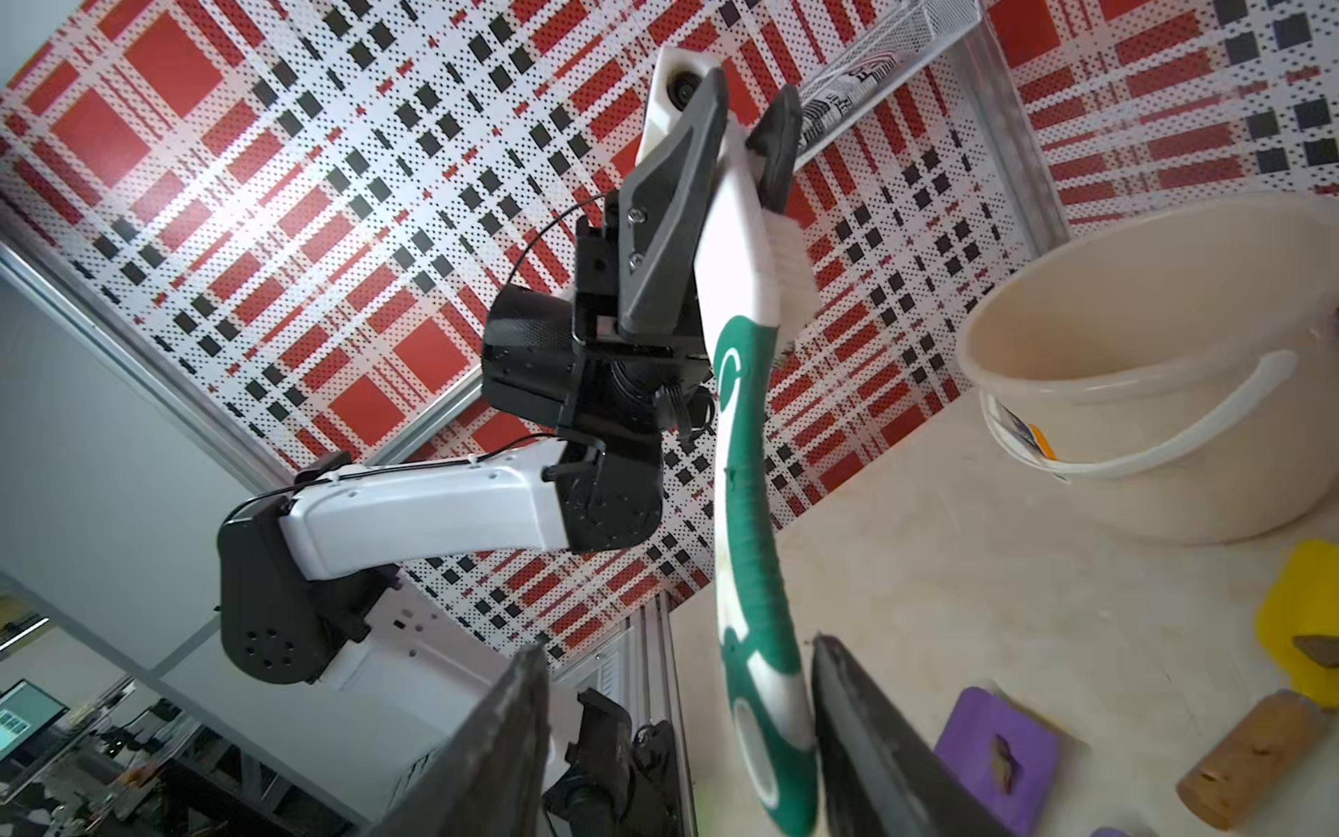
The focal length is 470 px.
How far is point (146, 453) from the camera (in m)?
0.613
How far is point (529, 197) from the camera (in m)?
0.560
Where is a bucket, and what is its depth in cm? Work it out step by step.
Location: (1158, 493)
Edges: (1147, 216), (1147, 538)
Size in pixels = 538 - 216 = 322 px
Real size ≈ 24.2 cm
Distance = focal length * real size / size in pixels = 470 * 24.2 / 322 = 35.3 cm
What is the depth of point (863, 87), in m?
0.485
